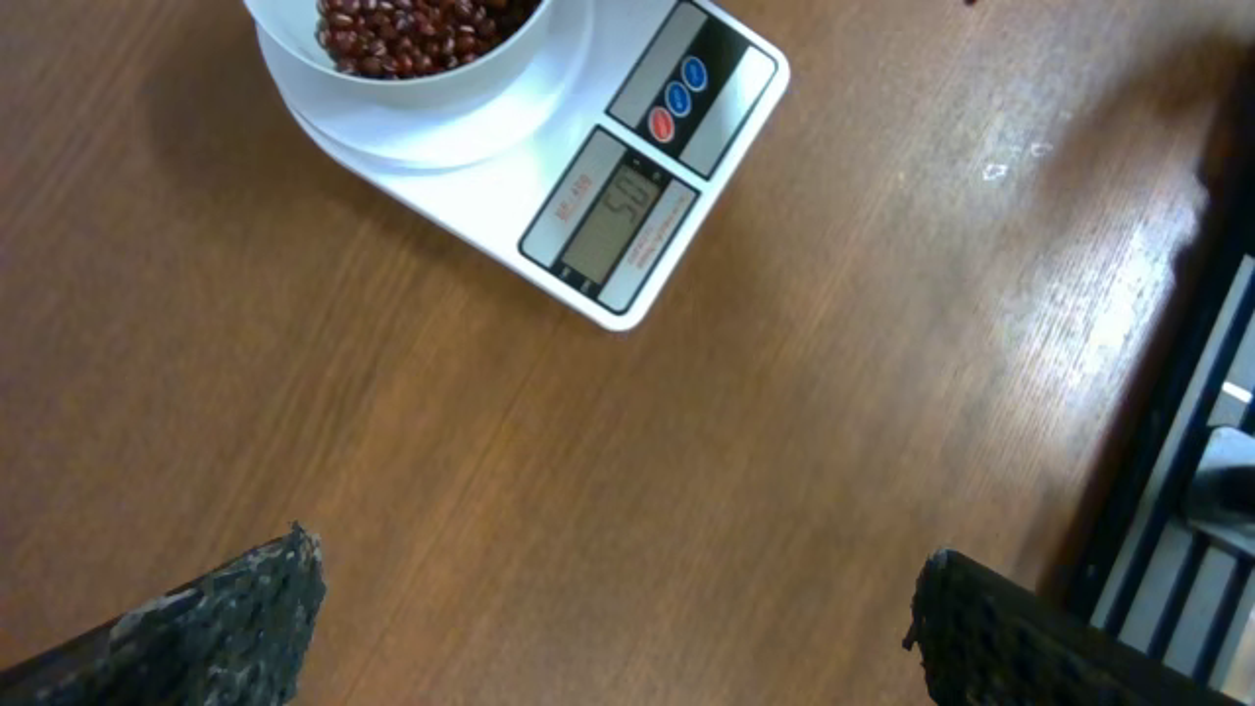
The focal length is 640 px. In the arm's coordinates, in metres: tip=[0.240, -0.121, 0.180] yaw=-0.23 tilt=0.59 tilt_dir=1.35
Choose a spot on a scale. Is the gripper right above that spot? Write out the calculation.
Scale: pixel (573, 173)
Going straight down, the gripper lands at: (630, 487)
Offset right in the picture ≈ -0.026 m
Offset up in the picture ≈ 0.137 m
Picture right, in the arm's axes = (cos(yaw), sin(yaw)) = (cos(-0.23), sin(-0.23)) = (0.974, -0.228)
Picture up, in the arm's axes = (-sin(yaw), cos(yaw)) = (0.228, 0.974)
Move = offset right × picture right + offset up × picture up = -0.026 × (0.974, -0.228) + 0.137 × (0.228, 0.974) = (0.006, 0.139) m
New position = tip + move = (0.240, -0.121) + (0.006, 0.139) = (0.246, 0.018) m
Length of the move = √(0.006² + 0.139²) = 0.139 m
Lined up (within 0.02 m)? 0.139 ≥ 0.02, so no
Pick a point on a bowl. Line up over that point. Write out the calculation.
Bowl: pixel (463, 87)
Going straight down, the gripper lands at: (630, 487)
Offset right in the picture ≈ -0.061 m
Offset up in the picture ≈ 0.148 m
Picture right, in the arm's axes = (cos(yaw), sin(yaw)) = (cos(-0.23), sin(-0.23)) = (0.974, -0.228)
Picture up, in the arm's axes = (-sin(yaw), cos(yaw)) = (0.228, 0.974)
Move = offset right × picture right + offset up × picture up = -0.061 × (0.974, -0.228) + 0.148 × (0.228, 0.974) = (-0.026, 0.158) m
New position = tip + move = (0.240, -0.121) + (-0.026, 0.158) = (0.214, 0.037) m
Length of the move = √((-0.026)² + 0.158²) = 0.160 m
Lined up before the move (within 0.02 m)? 0.160 ≥ 0.02, so no
